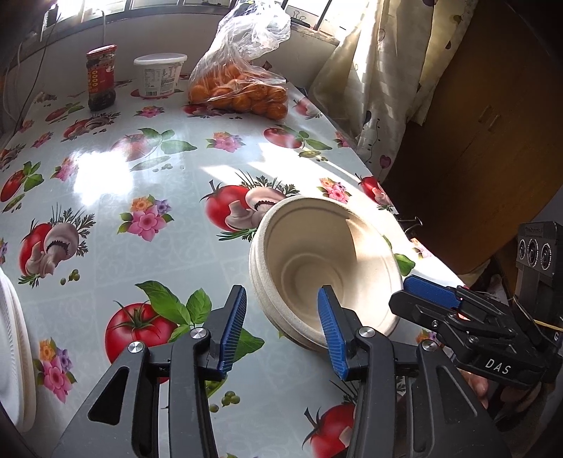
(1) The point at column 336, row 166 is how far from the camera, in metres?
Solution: 0.351 m.
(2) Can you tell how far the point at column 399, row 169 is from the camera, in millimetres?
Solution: 873 mm.
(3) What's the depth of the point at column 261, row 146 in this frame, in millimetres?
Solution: 314 mm.
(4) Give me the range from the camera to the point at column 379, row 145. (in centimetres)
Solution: 54.5 cm.
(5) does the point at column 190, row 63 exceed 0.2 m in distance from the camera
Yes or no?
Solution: Yes.
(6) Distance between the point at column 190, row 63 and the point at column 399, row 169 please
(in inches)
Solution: 37.2 in.
